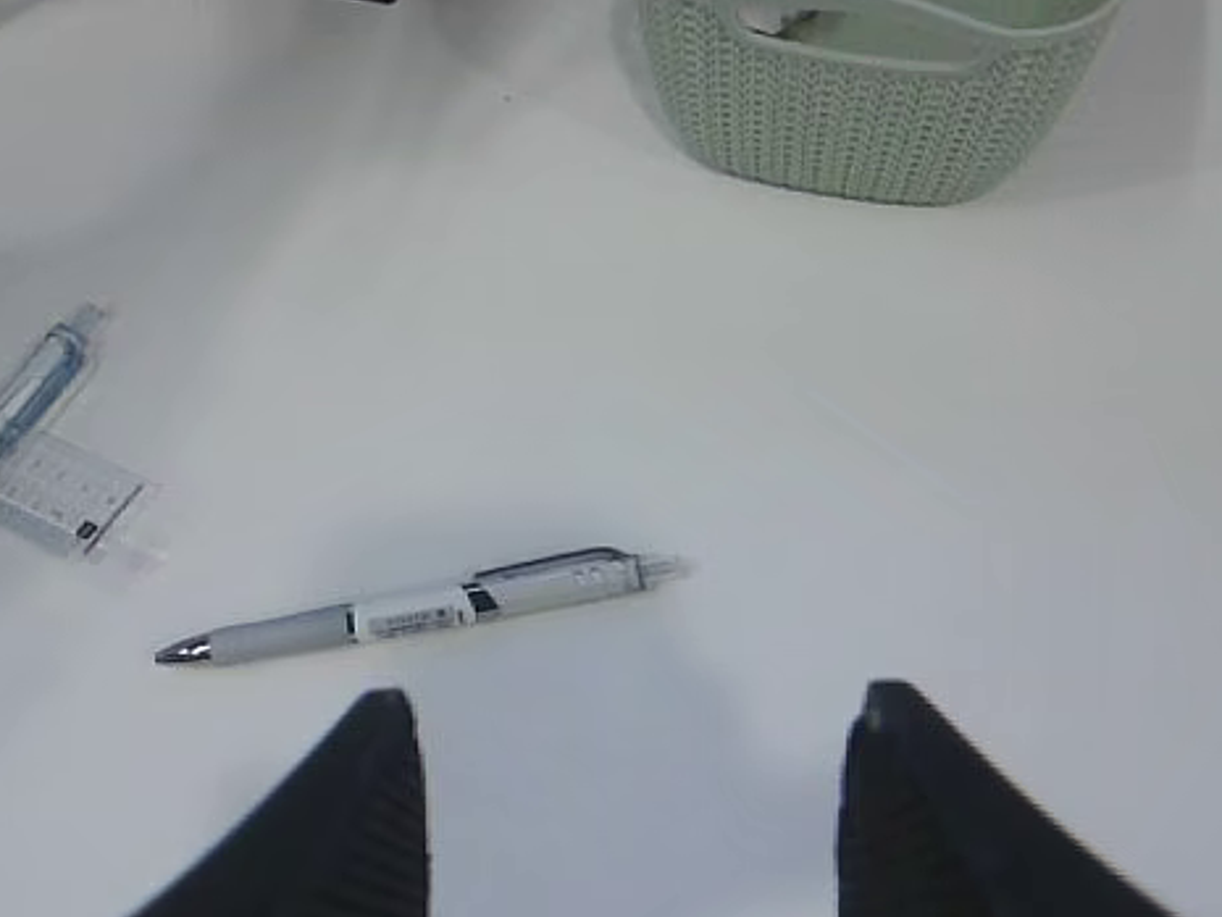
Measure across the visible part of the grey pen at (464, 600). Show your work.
Physical size: about 14.8 cm
Opposite edges: (159, 661), (672, 559)
Apparent size = sqrt((672 - 159)^2 + (661 - 559)^2) = 523 px
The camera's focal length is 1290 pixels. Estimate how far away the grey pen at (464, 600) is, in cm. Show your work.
Depth = focal length * physical size / apparent size = 1290 * 14.8 / 523 = 36.5 cm
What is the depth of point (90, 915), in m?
0.338
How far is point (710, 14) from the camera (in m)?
0.378
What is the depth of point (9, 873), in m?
0.343
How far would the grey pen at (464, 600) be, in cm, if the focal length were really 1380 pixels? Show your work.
Depth = focal length * physical size / apparent size = 1380 * 14.8 / 523 = 39.1 cm
